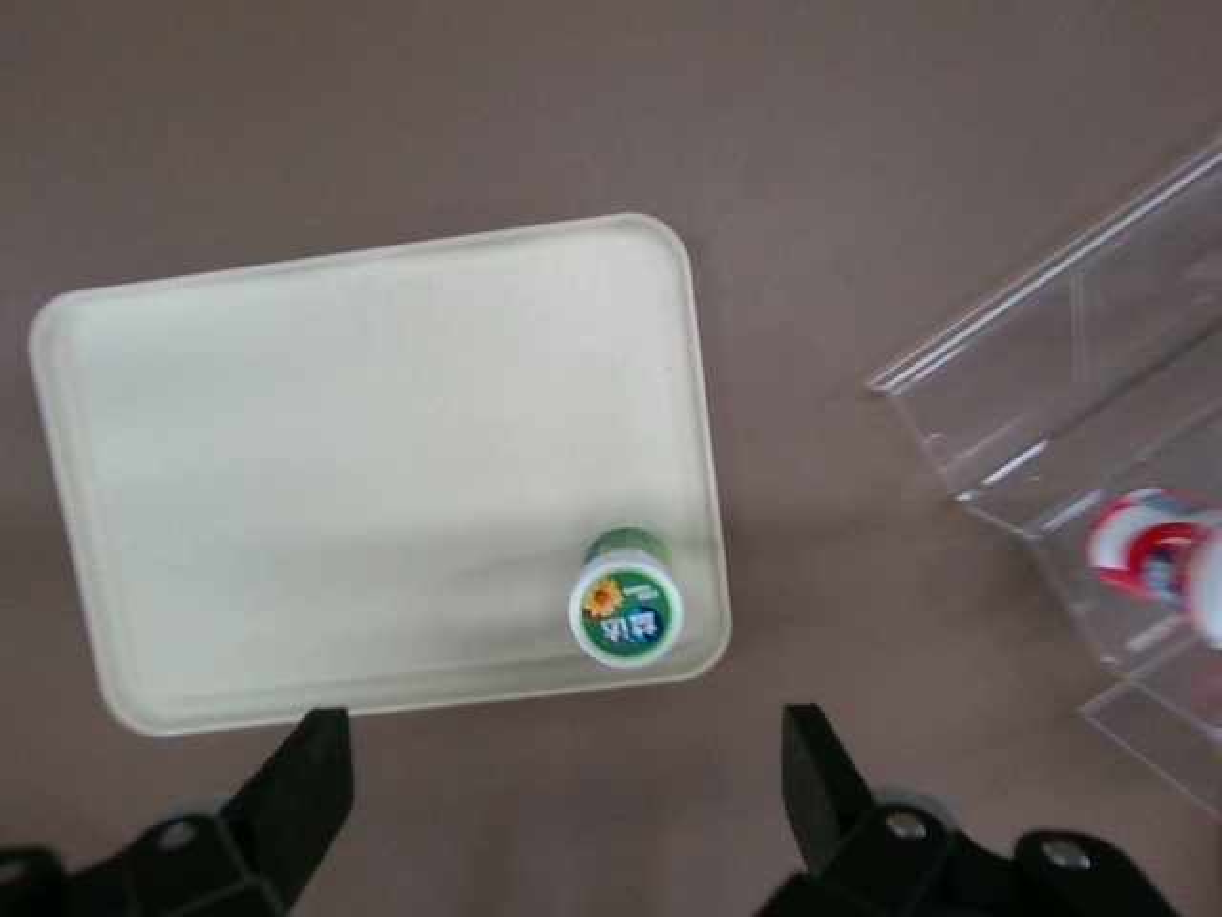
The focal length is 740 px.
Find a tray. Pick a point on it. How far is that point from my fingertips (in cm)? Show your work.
Where the fingertips would meet: pixel (573, 712), depth ≈ 15.5 cm
Tray: pixel (382, 478), depth ≈ 43.8 cm
Forward = object depth - fingertip depth = 43.8 - 15.5 = 28.3 cm
Right of the fingertips ≈ -13.1 cm
Down from the fingertips ≈ -4.2 cm
Straight-line distance = sqrt(forward^2 + right^2 + down^2) = sqrt(28.3^2 + (-13.1)^2 + (-4.2)^2) = 31.5 cm
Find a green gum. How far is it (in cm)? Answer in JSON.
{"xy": [627, 608], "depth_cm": 33.1}
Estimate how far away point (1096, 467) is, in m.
0.426
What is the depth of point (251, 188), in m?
0.425
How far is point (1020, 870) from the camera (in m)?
0.091
